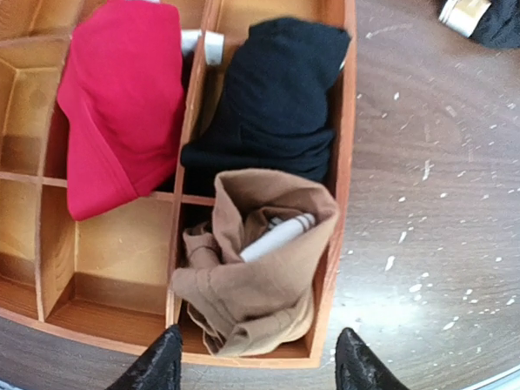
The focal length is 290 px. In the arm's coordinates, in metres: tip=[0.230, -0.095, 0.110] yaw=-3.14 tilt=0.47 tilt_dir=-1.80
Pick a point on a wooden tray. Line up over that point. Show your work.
Wooden tray: at (86, 281)
Spot straight below the gripper: (251, 320)
Error right in the picture ≈ -0.113 m
Error up in the picture ≈ -0.009 m (measured parallel to the ground, though from here the point appears above the landing spot)
Picture right, in the arm's axes = (cos(yaw), sin(yaw)) = (cos(-3.14), sin(-3.14)) = (-1.000, -0.002)
Picture up, in the arm's axes = (-sin(yaw), cos(yaw)) = (0.002, -1.000)
Move = error right × picture right + error up × picture up = -0.113 × (-1.000, -0.002) + (-0.009) × (0.002, -1.000) = (0.113, 0.009) m
Target = tip + move = (0.230, -0.095) + (0.113, 0.009) = (0.343, -0.086) m
Length of the move = √(0.113² + 0.009²) = 0.113 m
Lined up before moving (within 0.02 m)? 0.113 ≥ 0.02, so no
